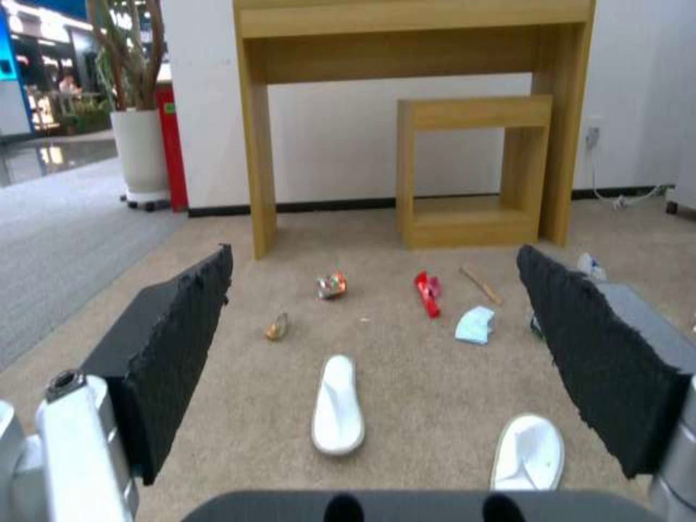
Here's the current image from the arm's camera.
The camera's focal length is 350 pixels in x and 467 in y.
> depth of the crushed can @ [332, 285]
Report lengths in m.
1.201
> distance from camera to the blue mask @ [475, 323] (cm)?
99.4
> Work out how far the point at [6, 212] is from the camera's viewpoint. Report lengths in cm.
239.5
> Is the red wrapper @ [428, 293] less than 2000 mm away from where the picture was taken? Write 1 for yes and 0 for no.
1
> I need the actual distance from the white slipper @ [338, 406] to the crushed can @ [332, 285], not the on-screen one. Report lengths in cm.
49.5
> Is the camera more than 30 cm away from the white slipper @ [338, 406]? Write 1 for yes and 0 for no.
1
